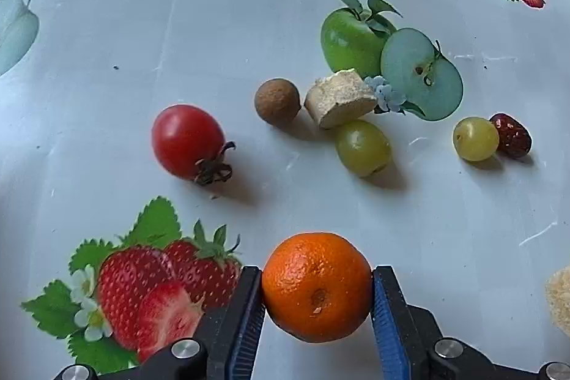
Which one would be bigger if you held them side by side, the orange mandarin or the brown longan?
[A] the brown longan
[B] the orange mandarin
Answer: B
If the robot picked up the brown longan and carried it over to the orange mandarin, would it move up or down in the image?
[A] up
[B] down
Answer: B
in this photo, which way does the dark red date have to slide to end up at the smaller cane chunk: right or left?
[A] right
[B] left
Answer: B
